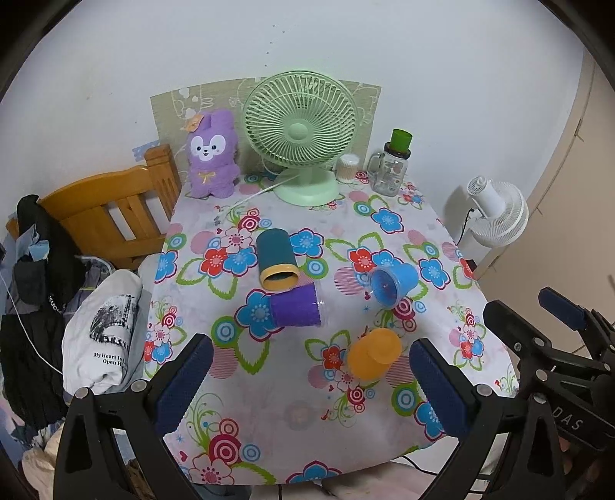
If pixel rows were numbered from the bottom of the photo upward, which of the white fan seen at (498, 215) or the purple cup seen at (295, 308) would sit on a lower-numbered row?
the purple cup
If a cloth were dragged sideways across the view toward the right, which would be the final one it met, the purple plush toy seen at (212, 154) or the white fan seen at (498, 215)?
the white fan
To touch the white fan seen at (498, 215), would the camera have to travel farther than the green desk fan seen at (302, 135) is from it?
yes
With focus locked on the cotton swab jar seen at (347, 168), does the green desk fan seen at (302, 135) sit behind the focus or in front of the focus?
in front of the focus
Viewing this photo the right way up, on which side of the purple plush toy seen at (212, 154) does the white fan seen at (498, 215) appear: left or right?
right
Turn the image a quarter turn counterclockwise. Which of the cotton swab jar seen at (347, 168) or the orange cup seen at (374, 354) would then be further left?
the cotton swab jar
